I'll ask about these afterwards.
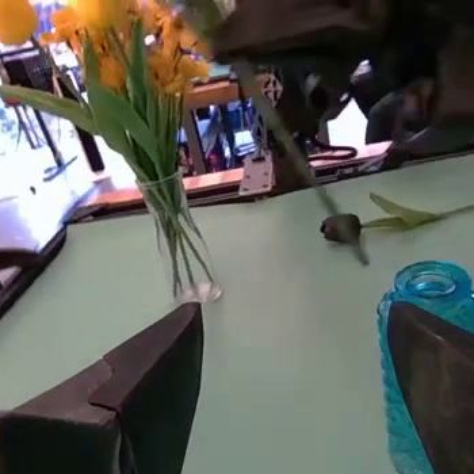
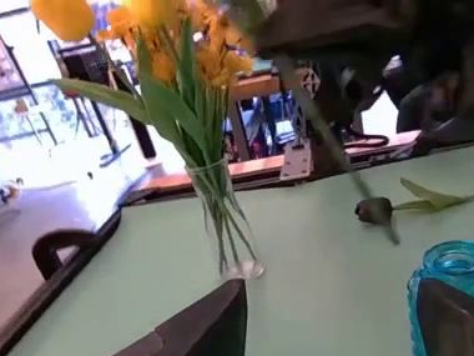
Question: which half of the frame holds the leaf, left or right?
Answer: left

